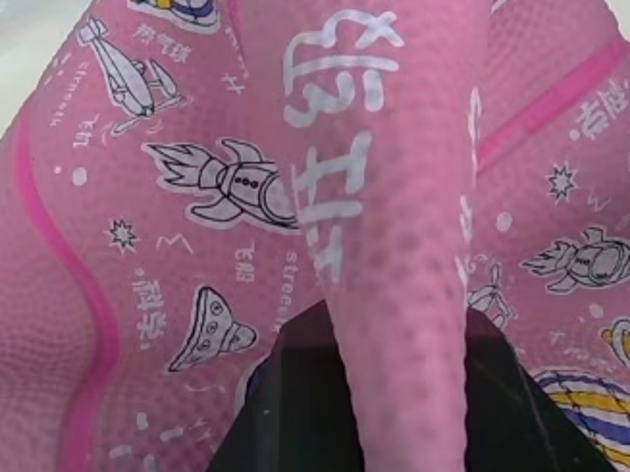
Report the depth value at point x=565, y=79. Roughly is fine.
115 mm
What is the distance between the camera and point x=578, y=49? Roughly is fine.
116 mm
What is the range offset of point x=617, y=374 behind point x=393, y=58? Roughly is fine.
47 mm
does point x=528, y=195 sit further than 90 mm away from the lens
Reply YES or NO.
YES
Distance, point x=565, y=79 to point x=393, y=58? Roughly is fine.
57 mm
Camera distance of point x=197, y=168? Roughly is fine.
126 mm
